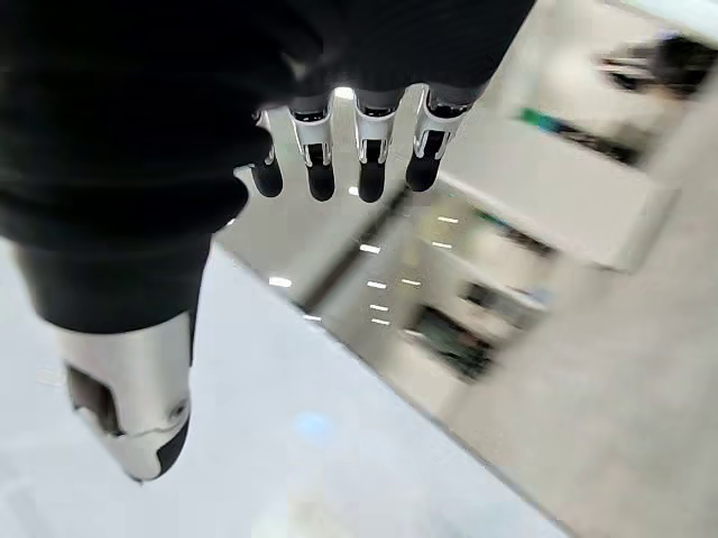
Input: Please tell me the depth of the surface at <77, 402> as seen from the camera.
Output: 3.7 inches, roughly.
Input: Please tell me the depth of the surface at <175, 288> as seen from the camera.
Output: 3.1 inches, roughly.
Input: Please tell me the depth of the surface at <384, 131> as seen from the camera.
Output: 6.1 inches, roughly.
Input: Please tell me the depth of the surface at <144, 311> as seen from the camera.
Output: 3.1 inches, roughly.
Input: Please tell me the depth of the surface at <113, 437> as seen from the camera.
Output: 4.0 inches, roughly.
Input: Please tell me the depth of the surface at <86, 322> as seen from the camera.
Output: 3.0 inches, roughly.
